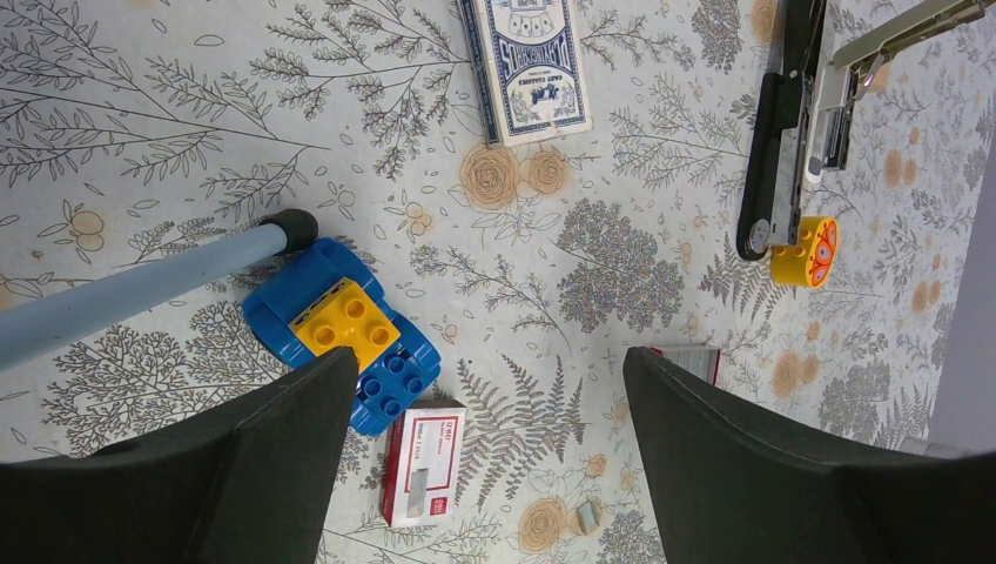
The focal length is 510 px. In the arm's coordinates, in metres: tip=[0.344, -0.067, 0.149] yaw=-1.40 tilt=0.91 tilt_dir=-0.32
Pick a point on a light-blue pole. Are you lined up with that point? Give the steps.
Light-blue pole: at (46, 323)
Where the gripper would land, going straight down: (375, 304)
Gap right in the image ≈ -0.106 m
Gap up in the image ≈ 0.012 m (measured in the arm's xy plane; from this camera angle, the point appears below the landing spot)
Image right, in the arm's axes = (cos(yaw), sin(yaw)) = (cos(-1.40), sin(-1.40)) = (0.170, -0.985)
Image up, in the arm's axes = (-sin(yaw), cos(yaw)) = (0.985, 0.170)
Move = gap right × image right + gap up × image up = -0.106 × (0.170, -0.985) + 0.012 × (0.985, 0.170) = (-0.006, 0.106) m
Target = tip + move = (0.344, -0.067) + (-0.006, 0.106) = (0.338, 0.039) m
Distance to move = √((-0.006)² + 0.106²) = 0.106 m
Lined up (within 0.02 m)? 0.106 ≥ 0.02, so no
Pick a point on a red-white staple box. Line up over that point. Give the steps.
Red-white staple box: at (426, 429)
Where the gripper would land, going straight down: (375, 304)
Gap right in the image ≈ 0.030 m
Gap up in the image ≈ -0.073 m
Image right, in the arm's axes = (cos(yaw), sin(yaw)) = (cos(-1.40), sin(-1.40)) = (0.170, -0.985)
Image up, in the arm's axes = (-sin(yaw), cos(yaw)) = (0.985, 0.170)
Move = gap right × image right + gap up × image up = 0.030 × (0.170, -0.985) + (-0.073) × (0.985, 0.170) = (-0.067, -0.042) m
Target = tip + move = (0.344, -0.067) + (-0.067, -0.042) = (0.277, -0.109) m
Distance to move = √((-0.067)² + (-0.042)²) = 0.079 m
Lined up to begin with (within 0.02 m)? 0.079 ≥ 0.02, so no
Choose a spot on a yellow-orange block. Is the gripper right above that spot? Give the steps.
Yellow-orange block: at (343, 322)
Where the gripper would land, going straight down: (375, 304)
Gap right in the image ≈ -0.024 m
Gap up in the image ≈ -0.002 m
Image right, in the arm's axes = (cos(yaw), sin(yaw)) = (cos(-1.40), sin(-1.40)) = (0.170, -0.985)
Image up, in the arm's axes = (-sin(yaw), cos(yaw)) = (0.985, 0.170)
Move = gap right × image right + gap up × image up = -0.024 × (0.170, -0.985) + (-0.002) × (0.985, 0.170) = (-0.006, 0.023) m
Target = tip + move = (0.344, -0.067) + (-0.006, 0.023) = (0.338, -0.044) m
Distance to move = √((-0.006)² + 0.023²) = 0.024 m
Lined up (within 0.02 m)? 0.024 ≥ 0.02, so no
